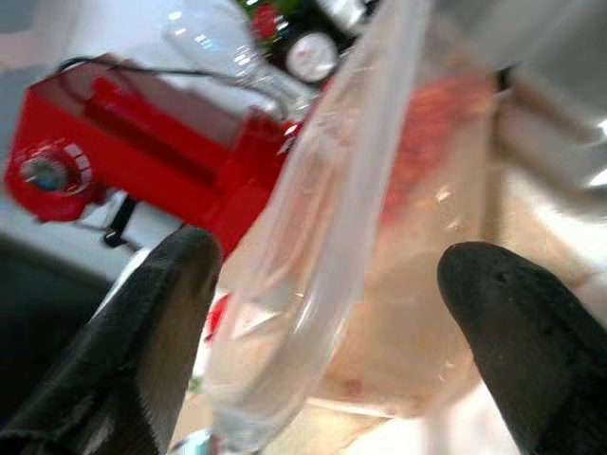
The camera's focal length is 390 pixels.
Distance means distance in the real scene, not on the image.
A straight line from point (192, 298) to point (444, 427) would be 116 mm long.
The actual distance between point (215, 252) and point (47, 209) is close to 466 mm.
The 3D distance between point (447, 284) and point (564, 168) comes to 101 mm.
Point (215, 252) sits 100 mm from the camera.
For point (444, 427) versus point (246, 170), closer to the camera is point (444, 427).
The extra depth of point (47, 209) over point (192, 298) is 385 mm.
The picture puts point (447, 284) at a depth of 97 mm.
